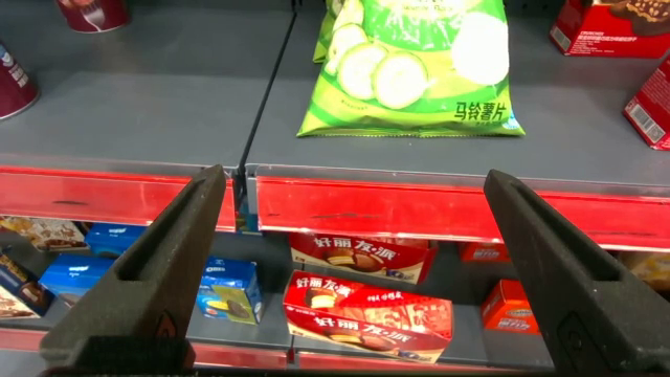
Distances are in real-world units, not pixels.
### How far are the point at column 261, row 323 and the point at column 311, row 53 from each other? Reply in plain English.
The distance from the point at column 261, row 323 to the point at column 311, row 53 is 45.3 cm.

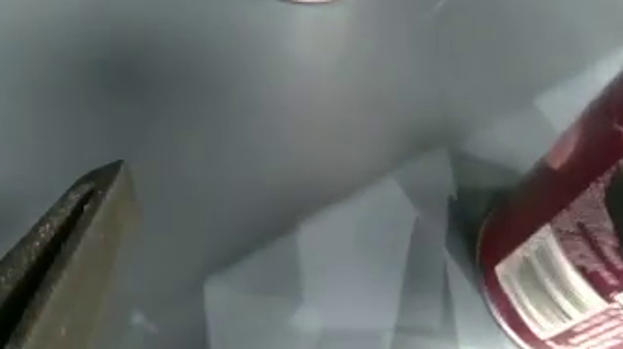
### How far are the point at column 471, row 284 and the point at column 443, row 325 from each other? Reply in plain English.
The distance from the point at column 471, row 284 to the point at column 443, row 325 is 1.7 cm.

